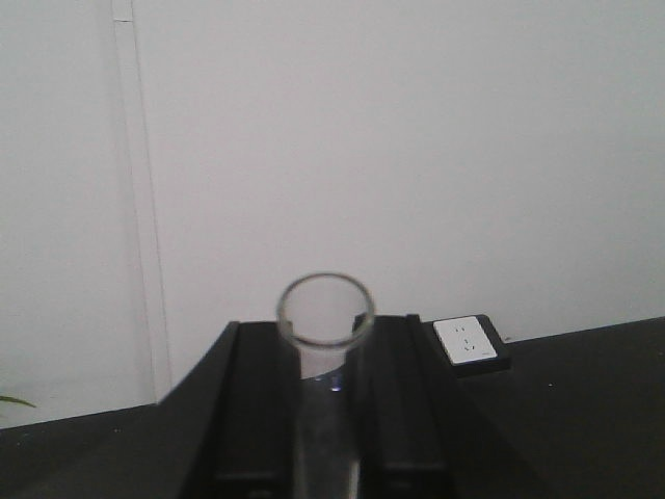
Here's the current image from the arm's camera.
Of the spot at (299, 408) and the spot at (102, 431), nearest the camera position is the spot at (299, 408).
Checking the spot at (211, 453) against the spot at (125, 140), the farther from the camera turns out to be the spot at (125, 140).
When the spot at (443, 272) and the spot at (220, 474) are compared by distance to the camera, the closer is the spot at (220, 474).
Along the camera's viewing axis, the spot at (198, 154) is 75.1 centimetres out.
